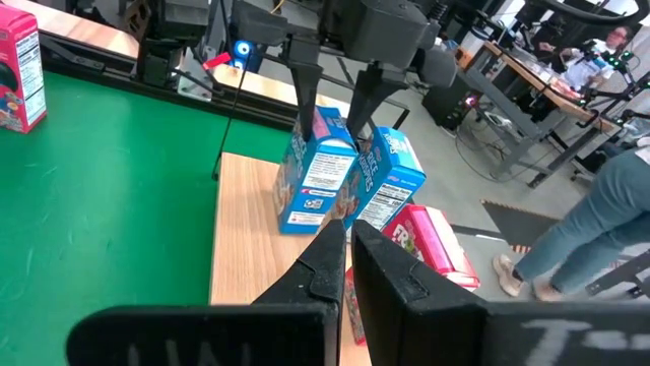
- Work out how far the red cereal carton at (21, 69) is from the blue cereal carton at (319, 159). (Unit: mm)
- Somewhere around 308 millimetres.
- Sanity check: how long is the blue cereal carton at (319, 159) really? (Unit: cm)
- Approximately 13.7 centimetres.
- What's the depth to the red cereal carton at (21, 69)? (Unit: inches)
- The red cereal carton at (21, 69) sits about 12.7 inches away.
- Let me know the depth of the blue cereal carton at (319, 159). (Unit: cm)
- Close to 28.9 centimetres.
